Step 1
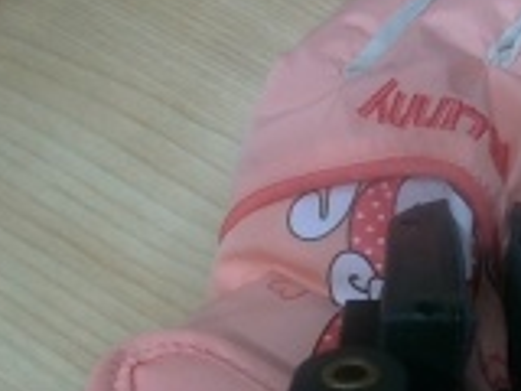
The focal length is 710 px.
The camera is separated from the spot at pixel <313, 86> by 14.2 cm.
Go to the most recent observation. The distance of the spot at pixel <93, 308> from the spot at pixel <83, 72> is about 8.0 cm.
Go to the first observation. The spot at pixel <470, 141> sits 10.7 cm from the camera.
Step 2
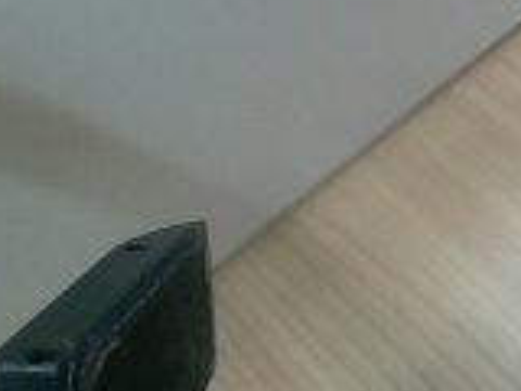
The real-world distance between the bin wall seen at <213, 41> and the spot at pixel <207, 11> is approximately 0.9 cm.
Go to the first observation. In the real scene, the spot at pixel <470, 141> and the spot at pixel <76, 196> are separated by 13.6 cm, point to point.
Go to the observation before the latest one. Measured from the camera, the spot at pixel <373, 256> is 10.5 cm away.
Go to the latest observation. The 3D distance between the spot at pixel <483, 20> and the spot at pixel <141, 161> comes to 13.9 cm.
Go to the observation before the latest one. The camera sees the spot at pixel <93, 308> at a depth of 19.6 cm.
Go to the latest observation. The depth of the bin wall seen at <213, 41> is 20.4 cm.
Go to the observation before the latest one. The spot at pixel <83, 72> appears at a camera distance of 23.8 cm.
